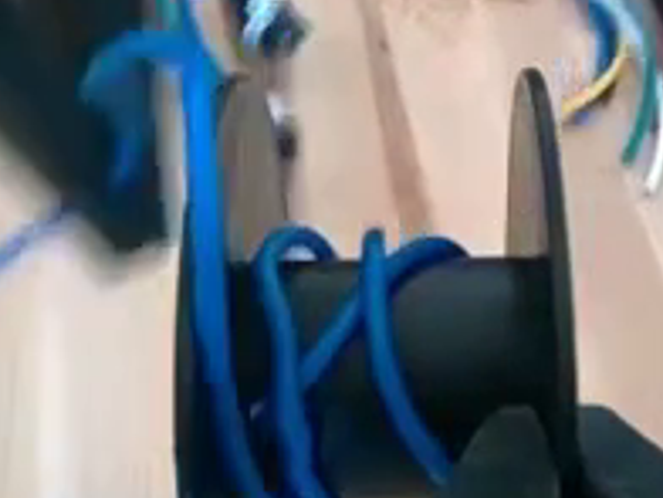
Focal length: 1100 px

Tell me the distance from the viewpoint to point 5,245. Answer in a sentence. It's roughly 13.6 in from the lens.
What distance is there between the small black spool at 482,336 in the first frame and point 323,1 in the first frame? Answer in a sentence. That's roughly 14.0 in.
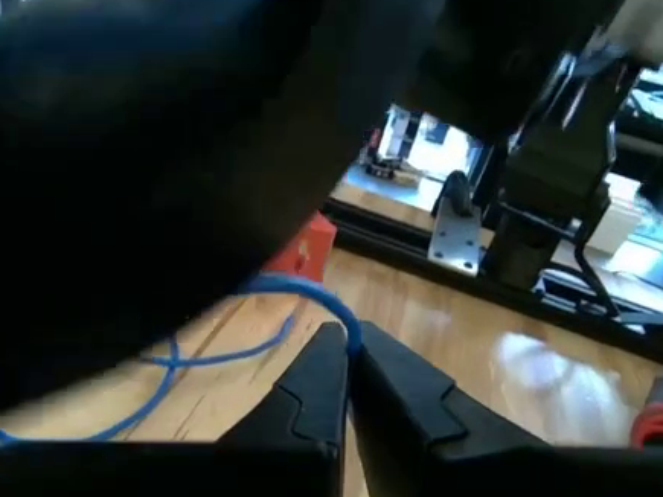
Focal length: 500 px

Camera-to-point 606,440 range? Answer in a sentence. It's about 14.6 in away.
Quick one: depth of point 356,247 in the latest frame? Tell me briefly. 20.7 in.
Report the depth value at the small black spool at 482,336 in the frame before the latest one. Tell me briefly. Close to 4.7 in.
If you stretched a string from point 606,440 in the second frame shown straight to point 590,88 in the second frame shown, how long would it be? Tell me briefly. Somewhere around 10.9 in.
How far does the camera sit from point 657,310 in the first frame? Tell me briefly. Depth: 15.1 in.
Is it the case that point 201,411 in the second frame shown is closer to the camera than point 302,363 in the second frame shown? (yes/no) No.
